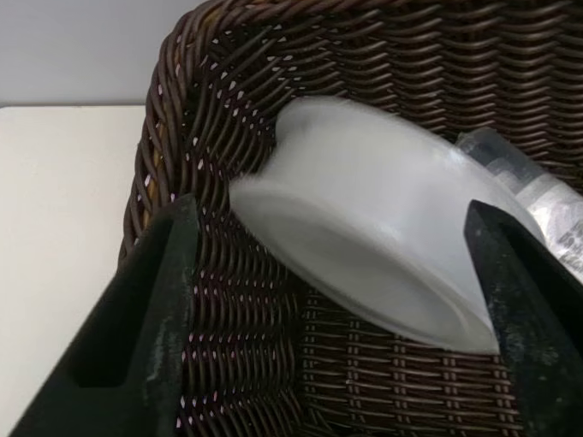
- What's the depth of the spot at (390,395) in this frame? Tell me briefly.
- Somewhere near 23.7 centimetres.
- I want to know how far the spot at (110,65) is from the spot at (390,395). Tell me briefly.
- Estimated: 21.5 centimetres.
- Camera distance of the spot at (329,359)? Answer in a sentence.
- It's 24.7 centimetres away.
